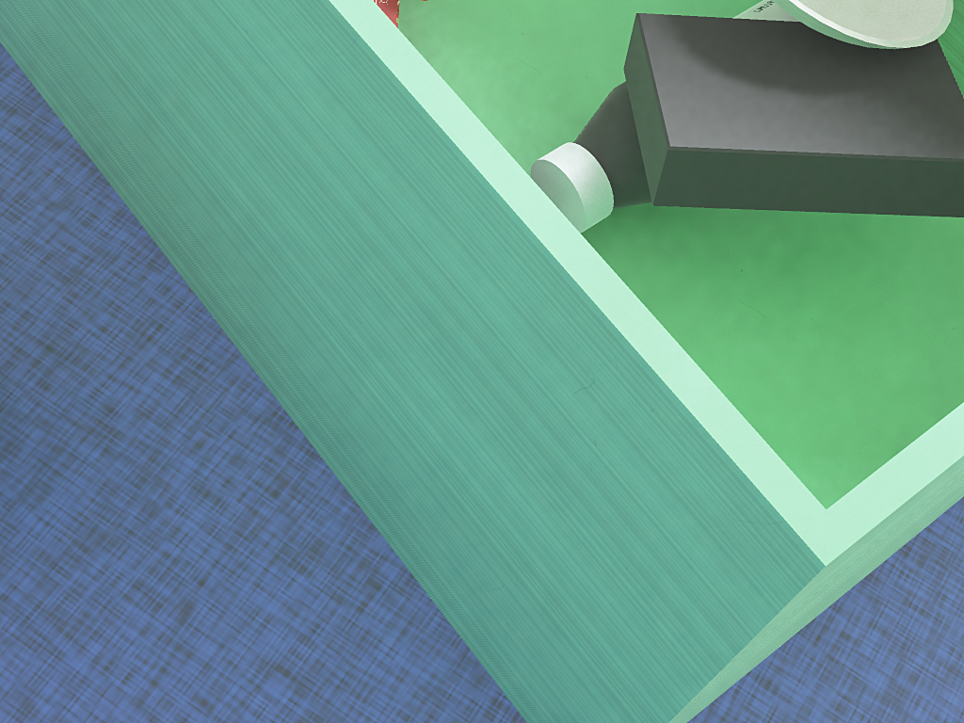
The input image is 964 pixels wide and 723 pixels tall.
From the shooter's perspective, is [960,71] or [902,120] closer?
[902,120]

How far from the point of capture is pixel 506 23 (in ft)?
1.939

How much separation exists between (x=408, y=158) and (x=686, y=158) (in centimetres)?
17.1

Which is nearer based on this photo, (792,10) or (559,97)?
(792,10)

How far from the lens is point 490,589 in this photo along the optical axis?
42.8 centimetres

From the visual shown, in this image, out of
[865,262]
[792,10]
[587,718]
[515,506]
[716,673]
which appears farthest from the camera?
[865,262]

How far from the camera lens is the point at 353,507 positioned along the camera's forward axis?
494 millimetres

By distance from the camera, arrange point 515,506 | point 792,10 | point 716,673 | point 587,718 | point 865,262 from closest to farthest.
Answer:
point 716,673, point 515,506, point 587,718, point 792,10, point 865,262

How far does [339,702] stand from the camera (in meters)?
0.464

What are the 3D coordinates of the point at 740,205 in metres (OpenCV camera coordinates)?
(0.084, -0.050, 0.485)

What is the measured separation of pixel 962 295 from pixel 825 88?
11.4cm

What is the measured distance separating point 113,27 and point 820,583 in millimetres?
262

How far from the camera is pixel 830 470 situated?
52.0 centimetres

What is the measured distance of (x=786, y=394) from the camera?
0.531 m

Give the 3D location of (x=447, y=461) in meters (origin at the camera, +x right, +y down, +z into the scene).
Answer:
(-0.009, 0.027, 0.400)

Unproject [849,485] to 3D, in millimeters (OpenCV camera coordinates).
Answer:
(127, 43, 518)

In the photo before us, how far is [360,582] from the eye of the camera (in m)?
0.483

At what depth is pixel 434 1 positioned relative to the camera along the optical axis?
0.591m

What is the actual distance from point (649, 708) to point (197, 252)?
0.712ft

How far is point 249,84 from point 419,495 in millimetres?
131

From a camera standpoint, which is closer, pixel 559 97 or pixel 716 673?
pixel 716 673

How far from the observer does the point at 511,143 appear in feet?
1.854

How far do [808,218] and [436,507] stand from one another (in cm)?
21.6
